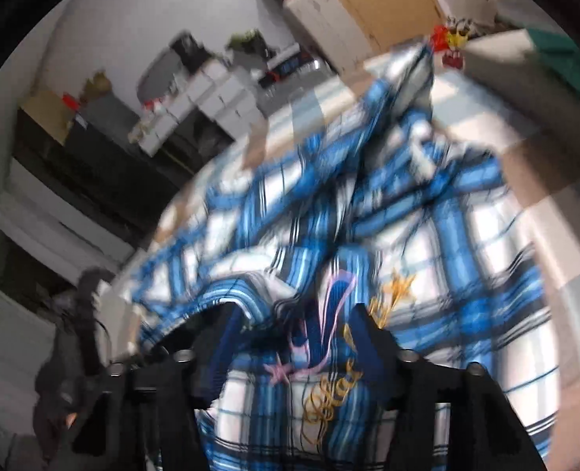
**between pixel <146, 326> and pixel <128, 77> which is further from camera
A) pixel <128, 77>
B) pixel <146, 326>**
A

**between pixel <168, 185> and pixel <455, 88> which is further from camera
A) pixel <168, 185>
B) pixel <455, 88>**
A

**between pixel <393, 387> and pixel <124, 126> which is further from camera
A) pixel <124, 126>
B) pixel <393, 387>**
A

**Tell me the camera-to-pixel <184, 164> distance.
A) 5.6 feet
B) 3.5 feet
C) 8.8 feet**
A

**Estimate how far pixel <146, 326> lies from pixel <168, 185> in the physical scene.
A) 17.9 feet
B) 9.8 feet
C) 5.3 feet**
C

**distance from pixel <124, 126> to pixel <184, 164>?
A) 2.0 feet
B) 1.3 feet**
A

